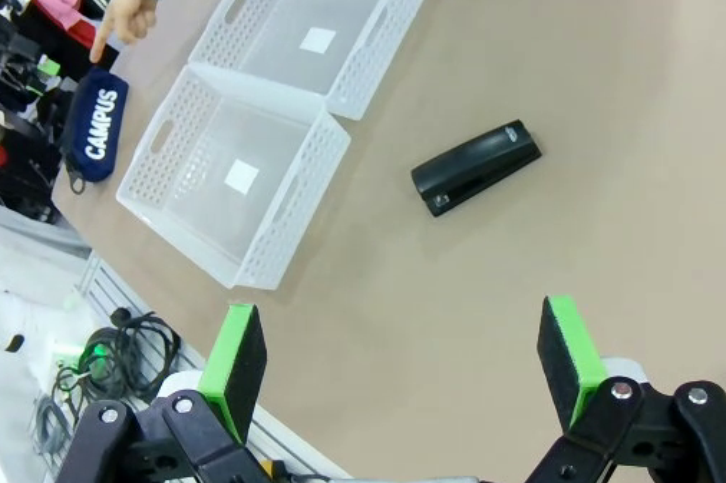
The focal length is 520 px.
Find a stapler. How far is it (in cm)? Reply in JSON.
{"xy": [478, 168], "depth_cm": 45.7}
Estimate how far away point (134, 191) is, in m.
0.66
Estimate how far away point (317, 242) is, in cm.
55.4
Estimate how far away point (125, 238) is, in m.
0.73
